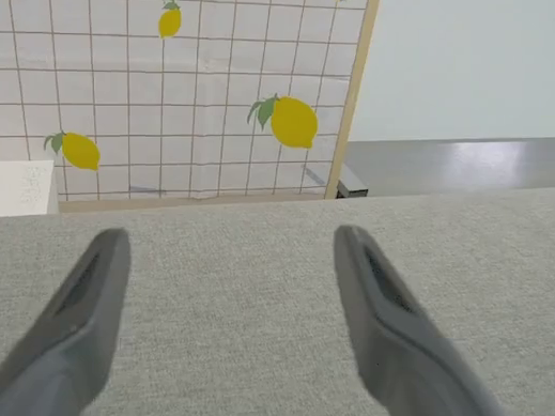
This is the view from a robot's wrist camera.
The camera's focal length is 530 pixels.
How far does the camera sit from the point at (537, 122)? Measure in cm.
125.8cm
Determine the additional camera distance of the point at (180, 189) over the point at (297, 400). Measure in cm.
66.1cm
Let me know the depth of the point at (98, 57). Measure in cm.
70.8cm
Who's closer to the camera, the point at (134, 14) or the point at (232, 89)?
The point at (134, 14)
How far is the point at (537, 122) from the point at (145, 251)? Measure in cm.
120.2cm
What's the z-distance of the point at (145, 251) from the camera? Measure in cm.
27.3cm
